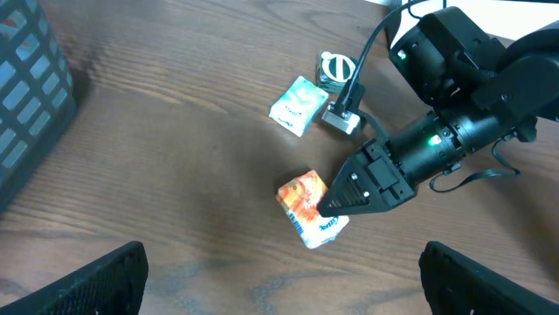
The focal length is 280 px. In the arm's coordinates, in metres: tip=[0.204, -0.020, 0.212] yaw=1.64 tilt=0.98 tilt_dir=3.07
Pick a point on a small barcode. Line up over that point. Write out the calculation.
Small barcode: at (290, 214)
Spot straight below the gripper: (235, 296)
Gap right in the picture ≈ 0.054 m
Gap up in the picture ≈ 0.084 m
Picture right, in the arm's axes = (cos(yaw), sin(yaw)) = (cos(1.64), sin(1.64)) = (-0.069, 0.998)
Picture up, in the arm's axes = (-sin(yaw), cos(yaw)) = (-0.998, -0.069)
Move = gap right × picture right + gap up × picture up = 0.054 × (-0.069, 0.998) + 0.084 × (-0.998, -0.069) = (-0.088, 0.048) m
New position = tip + move = (0.204, -0.020) + (-0.088, 0.048) = (0.116, 0.028) m
Distance to move = √((-0.088)² + 0.048²) = 0.100 m
Lined up before the move (within 0.02 m)? 0.100 ≥ 0.02, so no
